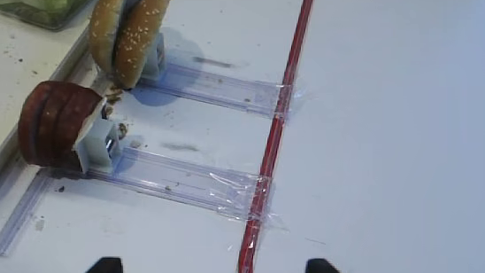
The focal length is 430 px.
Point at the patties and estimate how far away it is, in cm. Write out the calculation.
Position in the image: (57, 134)
Edges: (34, 164), (73, 82)
Size in the image = sqrt((73 - 34)**2 + (164 - 82)**2) = 91 px
True size ~ 6.2 cm
Depth = focal length * true size / size in the image = 430 * 6.2 / 91 = 29.3 cm
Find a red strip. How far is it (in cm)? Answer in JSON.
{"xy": [276, 128], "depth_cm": 36.3}
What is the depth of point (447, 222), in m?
0.320
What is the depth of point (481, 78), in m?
0.421
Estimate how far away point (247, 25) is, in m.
0.441
